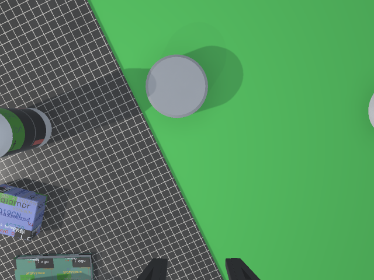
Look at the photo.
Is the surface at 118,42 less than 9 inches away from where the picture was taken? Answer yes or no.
no
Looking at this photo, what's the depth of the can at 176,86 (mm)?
Estimated at 325 millimeters.
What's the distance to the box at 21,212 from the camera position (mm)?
350 millimeters or so.
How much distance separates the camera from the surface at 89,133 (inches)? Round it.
Around 14 inches.
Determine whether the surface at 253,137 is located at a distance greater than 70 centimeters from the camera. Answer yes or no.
no
